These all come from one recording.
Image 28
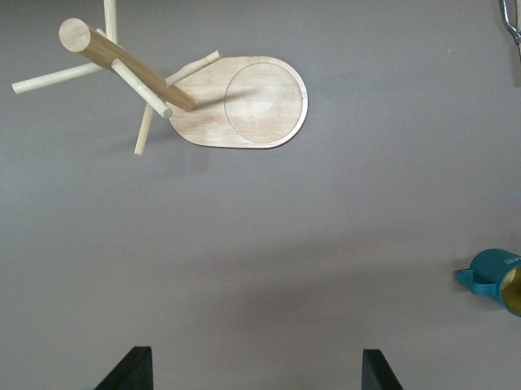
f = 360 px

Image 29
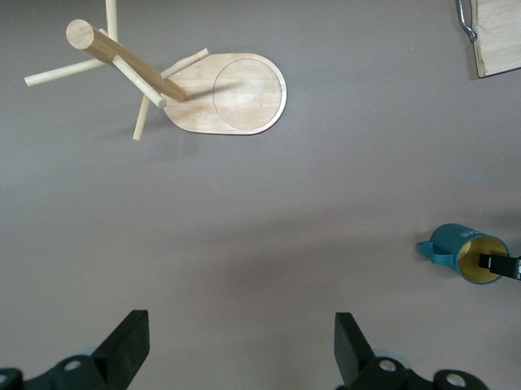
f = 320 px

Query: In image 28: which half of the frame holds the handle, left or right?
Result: right
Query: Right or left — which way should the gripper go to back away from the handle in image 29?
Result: left
